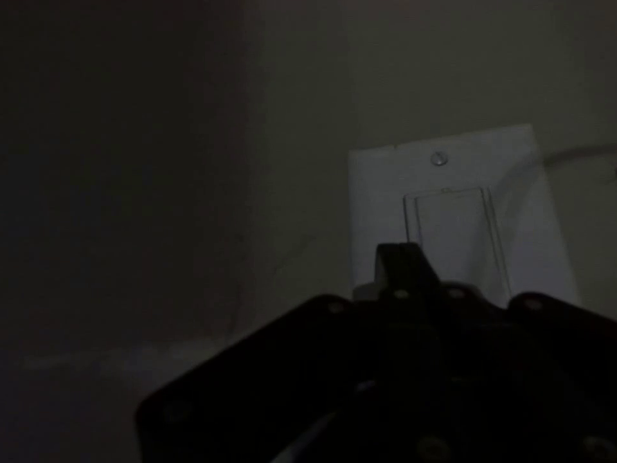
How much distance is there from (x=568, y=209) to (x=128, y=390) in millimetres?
189

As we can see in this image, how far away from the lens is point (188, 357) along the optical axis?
19.5cm

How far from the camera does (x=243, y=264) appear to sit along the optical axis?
205 mm

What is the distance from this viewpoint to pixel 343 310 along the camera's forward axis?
119 mm

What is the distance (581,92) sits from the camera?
19.5cm

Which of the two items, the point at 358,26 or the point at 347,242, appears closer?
the point at 347,242

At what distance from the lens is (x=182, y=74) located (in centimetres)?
26.1

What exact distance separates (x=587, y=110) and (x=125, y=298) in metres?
0.213

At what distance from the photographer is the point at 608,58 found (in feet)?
0.652

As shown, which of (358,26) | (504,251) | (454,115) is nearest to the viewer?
(504,251)

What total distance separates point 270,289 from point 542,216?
110mm

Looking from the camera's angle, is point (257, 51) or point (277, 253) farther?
point (257, 51)

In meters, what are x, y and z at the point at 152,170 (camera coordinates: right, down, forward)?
(-0.078, -0.031, 0.239)

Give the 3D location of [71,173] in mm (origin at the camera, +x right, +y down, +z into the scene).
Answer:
(-125, -31, 251)

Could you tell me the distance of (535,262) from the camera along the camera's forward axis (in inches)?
6.75

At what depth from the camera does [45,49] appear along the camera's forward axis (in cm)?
30.0

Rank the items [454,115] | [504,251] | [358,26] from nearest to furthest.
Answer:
[504,251] < [454,115] < [358,26]

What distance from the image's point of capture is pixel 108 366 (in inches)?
8.00

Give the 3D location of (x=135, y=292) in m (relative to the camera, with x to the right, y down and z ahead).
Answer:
(-0.078, 0.027, 0.214)

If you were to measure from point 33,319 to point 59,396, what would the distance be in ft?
0.134

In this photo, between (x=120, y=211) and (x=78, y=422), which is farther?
(x=120, y=211)

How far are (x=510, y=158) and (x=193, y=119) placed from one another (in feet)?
0.506

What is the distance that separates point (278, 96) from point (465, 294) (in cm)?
15.1
